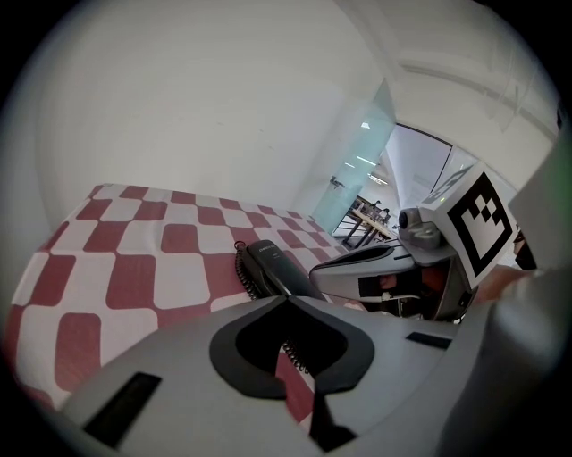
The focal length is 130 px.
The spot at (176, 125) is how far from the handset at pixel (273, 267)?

0.908 m

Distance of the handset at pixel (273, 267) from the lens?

0.183 m

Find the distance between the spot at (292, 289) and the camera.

0.168 m

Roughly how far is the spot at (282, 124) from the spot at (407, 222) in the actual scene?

1.045 m

